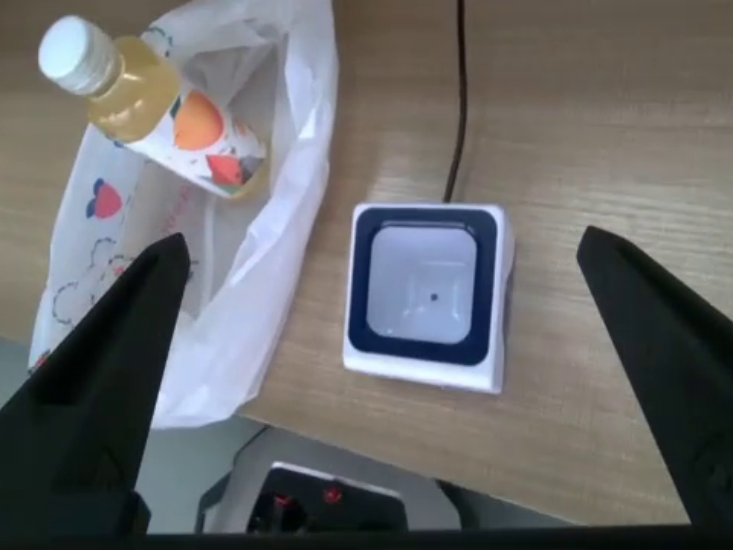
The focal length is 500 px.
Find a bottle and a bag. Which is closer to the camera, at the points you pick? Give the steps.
Bottle: pixel (158, 115), depth ≈ 31.6 cm
Bag: pixel (254, 48), depth ≈ 42.4 cm
Compare the depths: 31.6 < 42.4
Closer to the camera: bottle
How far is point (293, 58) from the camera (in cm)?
36.1
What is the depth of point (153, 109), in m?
0.313
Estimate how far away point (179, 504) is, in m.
1.220
